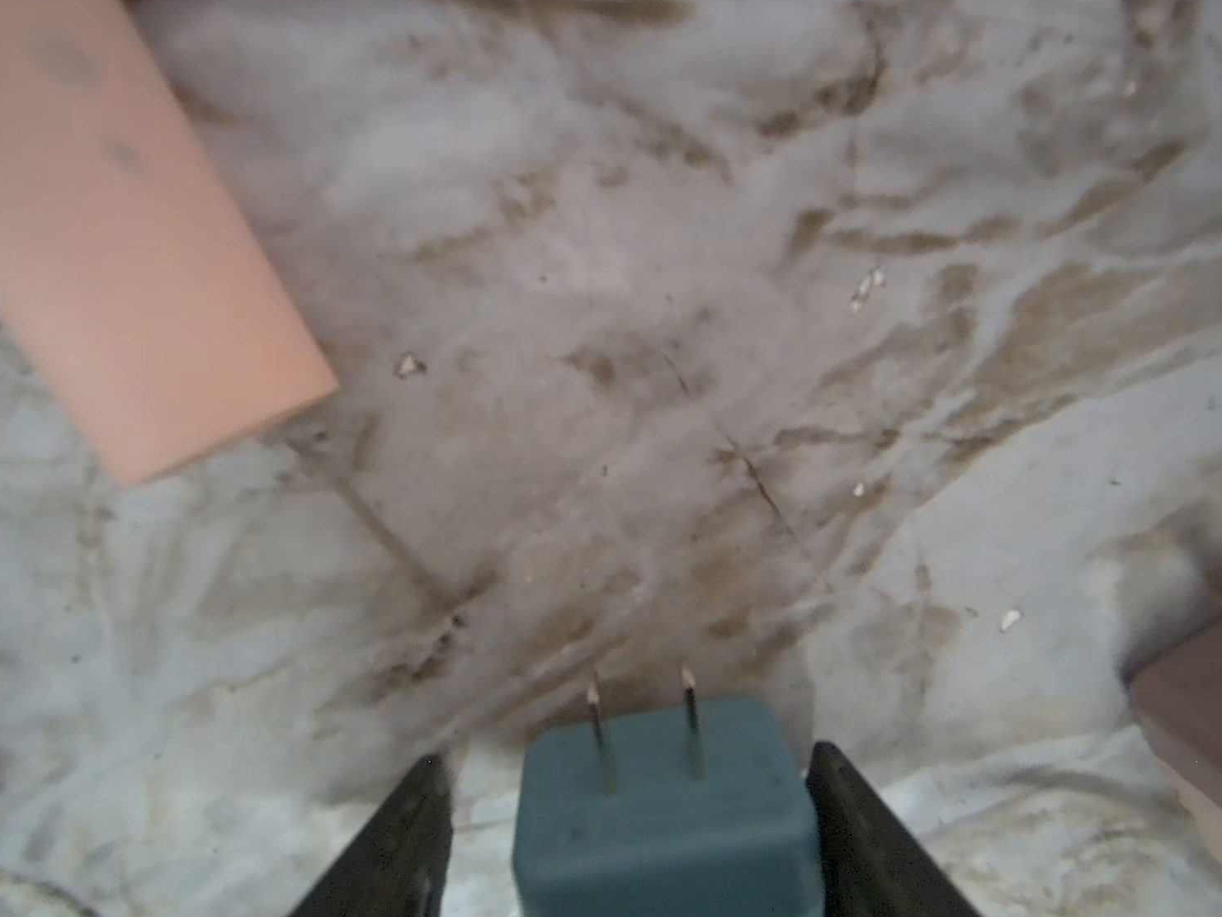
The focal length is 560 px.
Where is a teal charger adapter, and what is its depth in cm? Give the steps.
Location: (665, 827)
Endpoints: (519, 805), (813, 805)
Span in pixels = 813 − 519 = 294 px
True span ≈ 4.0 cm
Distance = focal length × true span / span in pixels = 560 × 4.0 / 294 = 7.6 cm
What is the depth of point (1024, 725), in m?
0.10
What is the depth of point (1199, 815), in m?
0.09
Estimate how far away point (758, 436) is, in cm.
8.1
